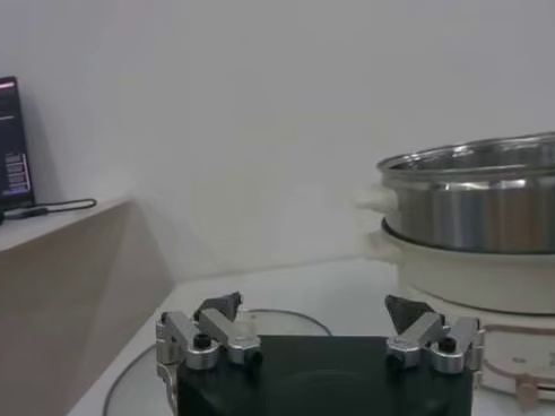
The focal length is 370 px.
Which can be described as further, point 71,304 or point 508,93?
point 71,304

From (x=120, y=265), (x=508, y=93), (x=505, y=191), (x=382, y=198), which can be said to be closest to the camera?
(x=505, y=191)

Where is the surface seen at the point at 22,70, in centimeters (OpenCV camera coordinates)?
(-51.9, -28.0, 78.5)

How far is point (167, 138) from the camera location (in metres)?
0.77

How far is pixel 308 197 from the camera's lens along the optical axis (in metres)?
0.76

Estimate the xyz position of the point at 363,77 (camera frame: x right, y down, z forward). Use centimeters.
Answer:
(16.6, -25.0, 70.5)

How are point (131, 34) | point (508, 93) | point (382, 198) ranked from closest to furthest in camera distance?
1. point (382, 198)
2. point (508, 93)
3. point (131, 34)

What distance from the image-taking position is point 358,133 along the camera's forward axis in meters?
0.72

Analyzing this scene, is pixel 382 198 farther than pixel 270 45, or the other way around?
pixel 270 45

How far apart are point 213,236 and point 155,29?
1.395 ft

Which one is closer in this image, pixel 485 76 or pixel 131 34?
pixel 485 76

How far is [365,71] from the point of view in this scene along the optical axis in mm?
703

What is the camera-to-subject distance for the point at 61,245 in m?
0.84

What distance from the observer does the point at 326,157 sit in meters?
0.74

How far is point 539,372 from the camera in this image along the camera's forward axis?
30.6 centimetres

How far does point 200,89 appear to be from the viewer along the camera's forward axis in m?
0.75

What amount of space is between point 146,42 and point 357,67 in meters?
0.42

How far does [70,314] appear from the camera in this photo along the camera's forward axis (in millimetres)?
874

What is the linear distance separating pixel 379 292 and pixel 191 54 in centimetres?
56.8

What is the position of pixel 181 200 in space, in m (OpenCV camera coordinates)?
(-0.200, -0.015, 0.792)

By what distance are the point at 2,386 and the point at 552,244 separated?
116.9 cm

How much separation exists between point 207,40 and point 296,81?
0.628 feet

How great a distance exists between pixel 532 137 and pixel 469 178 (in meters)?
0.27
